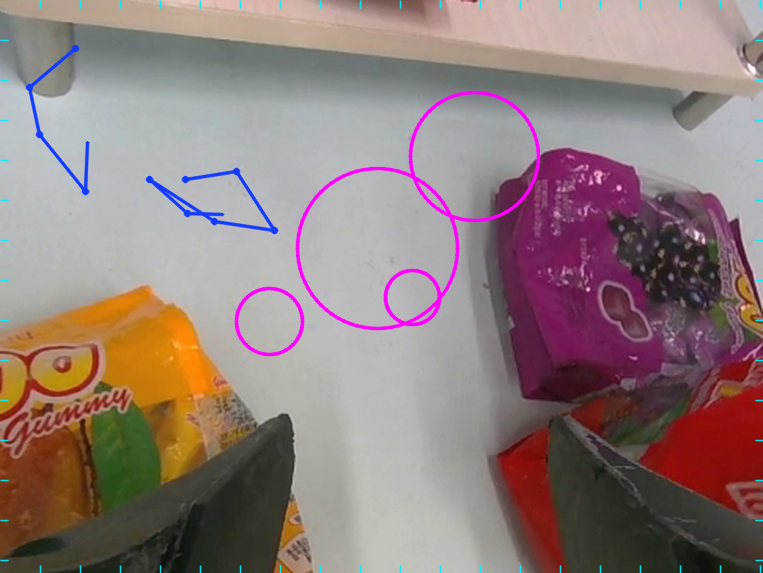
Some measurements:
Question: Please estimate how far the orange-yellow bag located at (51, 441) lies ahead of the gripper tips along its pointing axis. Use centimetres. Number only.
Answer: 0.7

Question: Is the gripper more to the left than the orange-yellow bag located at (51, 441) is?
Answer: no

